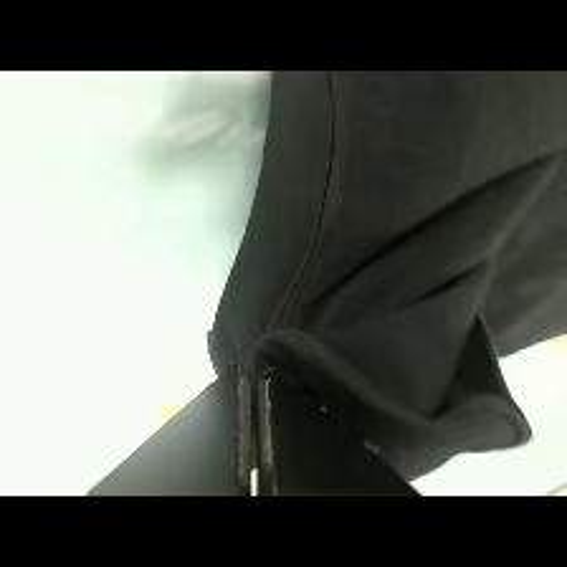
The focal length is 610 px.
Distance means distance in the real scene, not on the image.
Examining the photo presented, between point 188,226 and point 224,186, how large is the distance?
2.0 cm

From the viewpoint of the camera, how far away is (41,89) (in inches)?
6.98

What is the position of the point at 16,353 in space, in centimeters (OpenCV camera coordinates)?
(-8.2, 2.0, 20.1)

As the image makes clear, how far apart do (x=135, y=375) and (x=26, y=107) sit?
10.4 cm

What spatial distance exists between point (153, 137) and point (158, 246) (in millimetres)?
38

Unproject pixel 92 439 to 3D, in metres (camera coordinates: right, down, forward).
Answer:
(-0.065, 0.056, 0.232)

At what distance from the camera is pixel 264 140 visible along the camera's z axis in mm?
228

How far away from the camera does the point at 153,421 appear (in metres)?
0.24

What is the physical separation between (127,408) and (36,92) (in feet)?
0.39

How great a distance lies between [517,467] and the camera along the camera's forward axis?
0.48m

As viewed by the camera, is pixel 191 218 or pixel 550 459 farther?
pixel 550 459

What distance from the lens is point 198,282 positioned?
0.23m

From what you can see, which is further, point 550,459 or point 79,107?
point 550,459

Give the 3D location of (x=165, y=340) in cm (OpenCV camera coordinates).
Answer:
(-3.8, 1.8, 23.4)

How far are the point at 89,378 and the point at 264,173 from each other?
3.91 inches

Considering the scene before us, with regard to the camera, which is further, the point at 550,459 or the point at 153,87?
the point at 550,459

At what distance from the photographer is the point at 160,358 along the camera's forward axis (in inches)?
9.25

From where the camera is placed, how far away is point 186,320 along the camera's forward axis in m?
0.24

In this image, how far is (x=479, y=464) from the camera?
44.1 cm

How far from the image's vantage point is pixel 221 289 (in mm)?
241

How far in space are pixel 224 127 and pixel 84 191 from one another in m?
0.06
